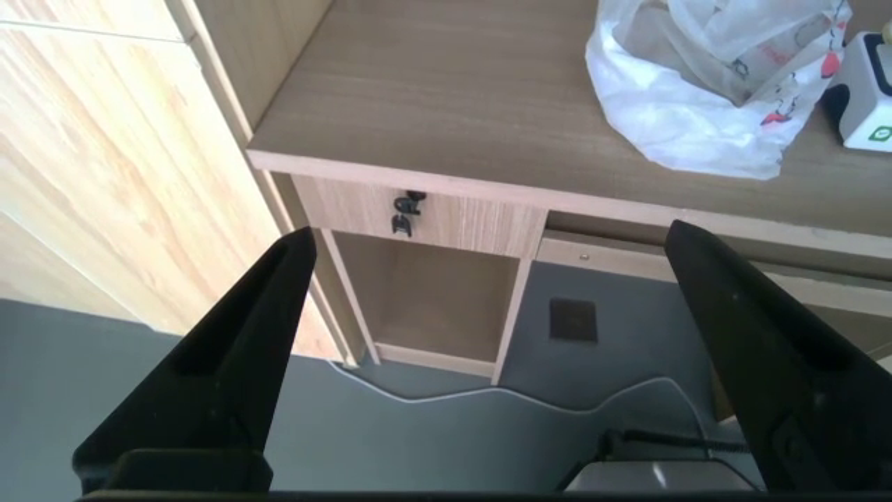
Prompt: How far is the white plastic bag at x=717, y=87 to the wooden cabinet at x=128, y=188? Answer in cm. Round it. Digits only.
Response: 73

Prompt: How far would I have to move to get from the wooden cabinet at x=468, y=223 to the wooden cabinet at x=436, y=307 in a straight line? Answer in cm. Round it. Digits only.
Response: 52

